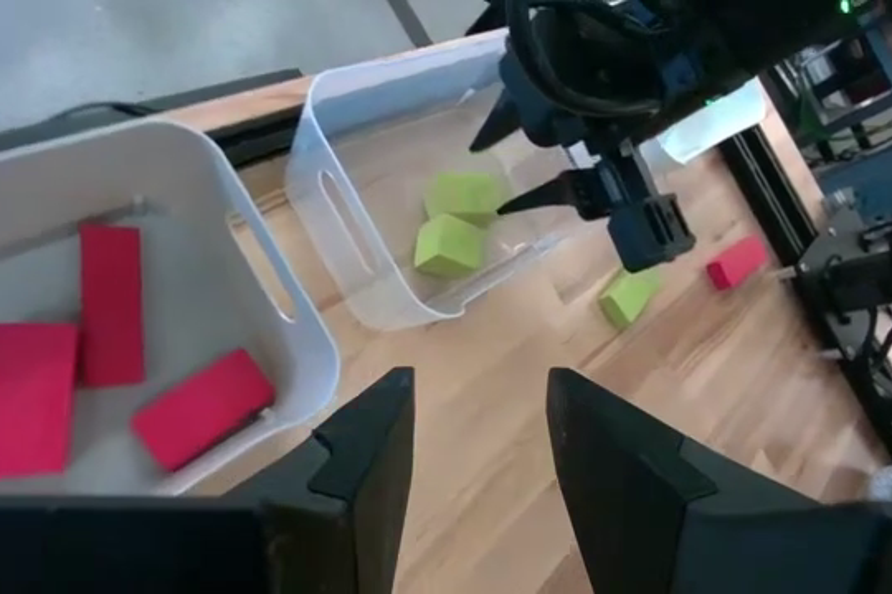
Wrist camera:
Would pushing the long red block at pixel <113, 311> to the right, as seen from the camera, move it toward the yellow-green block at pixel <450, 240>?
yes
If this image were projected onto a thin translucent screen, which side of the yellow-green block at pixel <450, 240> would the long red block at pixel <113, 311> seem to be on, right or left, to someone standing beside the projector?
left
